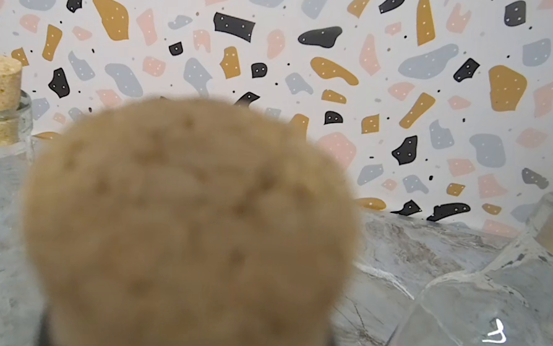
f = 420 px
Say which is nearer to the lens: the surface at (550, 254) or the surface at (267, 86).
The surface at (550, 254).
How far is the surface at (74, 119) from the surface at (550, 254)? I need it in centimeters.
55.3 centimetres.
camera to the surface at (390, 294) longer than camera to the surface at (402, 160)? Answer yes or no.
No.
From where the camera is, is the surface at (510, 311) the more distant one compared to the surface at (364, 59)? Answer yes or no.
No.
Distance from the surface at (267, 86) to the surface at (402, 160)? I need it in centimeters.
21.5 centimetres.
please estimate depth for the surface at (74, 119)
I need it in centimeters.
56.8 centimetres.
